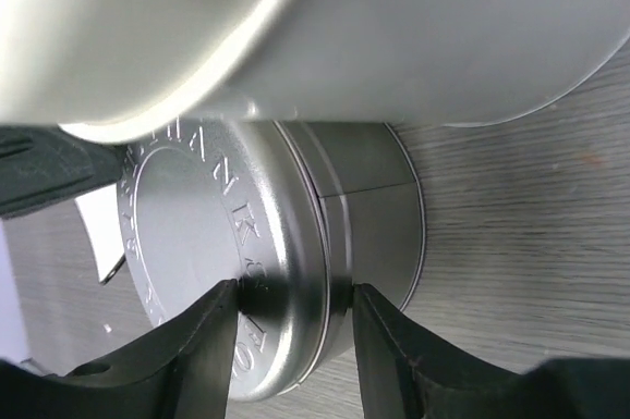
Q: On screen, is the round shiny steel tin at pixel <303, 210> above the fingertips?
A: Yes.
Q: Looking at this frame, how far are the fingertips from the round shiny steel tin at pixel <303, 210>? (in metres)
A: Distance is 0.033 m.
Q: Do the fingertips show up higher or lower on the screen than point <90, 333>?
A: The fingertips are higher in the shot.
